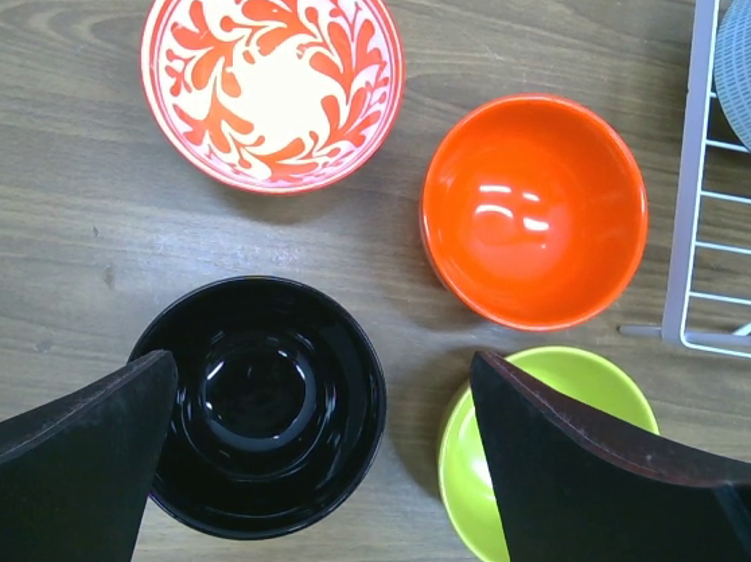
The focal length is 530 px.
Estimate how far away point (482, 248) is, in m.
0.273
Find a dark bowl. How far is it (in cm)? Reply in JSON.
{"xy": [279, 420], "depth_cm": 26.5}
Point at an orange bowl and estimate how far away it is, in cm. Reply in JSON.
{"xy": [536, 205], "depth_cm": 27.5}
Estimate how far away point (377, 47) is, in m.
0.246
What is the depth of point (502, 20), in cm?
30.5
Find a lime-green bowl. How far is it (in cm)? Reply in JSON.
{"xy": [584, 375], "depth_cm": 26.5}
